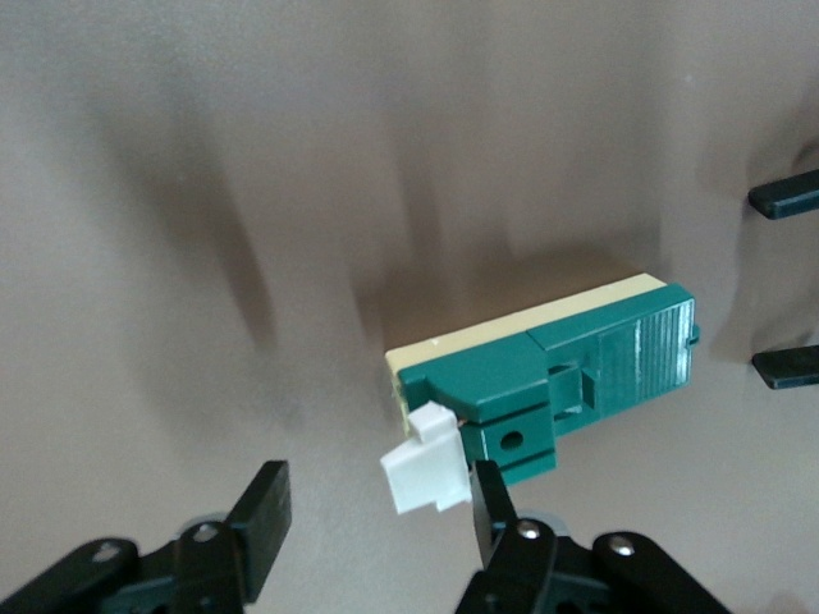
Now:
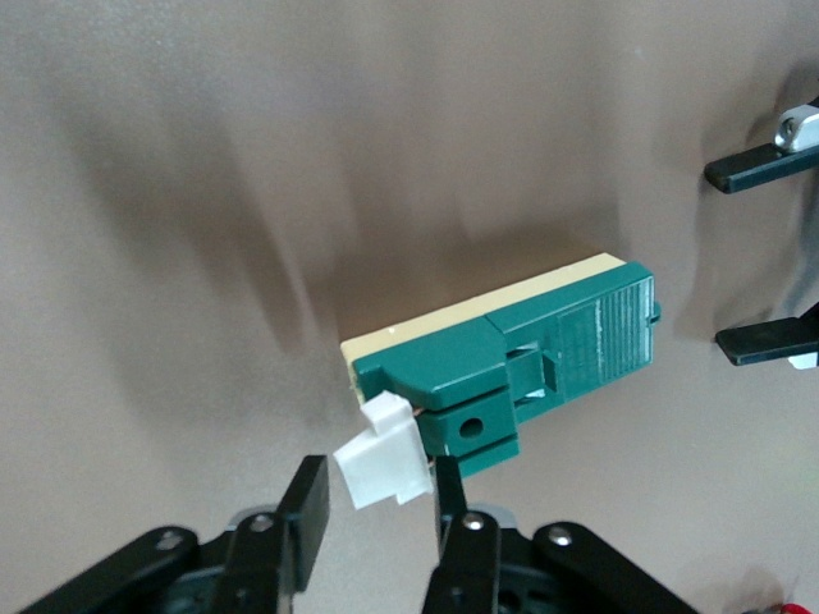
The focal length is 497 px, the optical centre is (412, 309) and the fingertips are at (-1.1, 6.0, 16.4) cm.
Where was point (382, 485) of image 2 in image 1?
[424, 491]
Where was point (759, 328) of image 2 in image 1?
[797, 352]
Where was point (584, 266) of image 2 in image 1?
[625, 286]
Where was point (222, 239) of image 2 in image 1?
[275, 249]
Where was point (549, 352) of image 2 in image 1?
[588, 369]
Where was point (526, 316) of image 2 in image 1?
[568, 334]
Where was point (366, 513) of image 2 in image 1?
[402, 517]
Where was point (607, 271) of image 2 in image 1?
[647, 292]
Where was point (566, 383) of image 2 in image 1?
[603, 400]
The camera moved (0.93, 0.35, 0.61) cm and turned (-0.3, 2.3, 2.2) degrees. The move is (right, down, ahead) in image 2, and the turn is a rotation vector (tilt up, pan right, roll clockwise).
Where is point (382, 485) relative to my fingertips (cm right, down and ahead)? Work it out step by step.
Same point in image 1: (424, 491)
Lens distortion: small
Without the rotation = (424, 491) rotated by (0.3, -2.3, -2.2) degrees = (411, 488)
Disparity in x = 411 - 382 = 29 px
Pixels from centre = 411 - 412 = -1 px
Depth = (focal length * move right - pixels from centre * move ahead) / disparity = (497 * 0.93 - (-1) * 0.61) / 29 = (462.21 - (-0.61)) / 29 = 462.82 / 29 = 16.0 cm
Right of the camera = (x - centre x) * depth / focal length = (382 - 412) * 16.0 / 497 = -1.0 cm
Down from the camera = (y - centre y) * depth / focal length = (485 - 309) * 16.0 / 497 = 5.7 cm
From the fingertips = (right, down, depth) - fingertips = (-1.0, 5.7, 16.0) - (-1.1, 6.0, 16.4) = (0.1, -0.3, -0.4) cm
If I closed now, would that point be between the fingertips? yes
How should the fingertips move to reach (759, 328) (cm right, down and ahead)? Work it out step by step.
Same point in image 1: (797, 352)
Lens distortion: small
Without the rotation = (797, 352) rotated by (0.3, -2.3, -2.2) degrees = (767, 334)
Disparity in x = 767 - 759 = 8 px, too small to triangulate
Depth ≈ 24.6 cm
Right of the camera ≈ 17.4 cm
Down from the camera ≈ 1.0 cm
From the fingertips = (right, down, depth) - fingertips = (17.4, 1.0, 24.6) - (-1.1, 6.0, 16.4) = (18.5, -5.0, 8.2) cm
If I closed now, would that point be between the fingertips? no
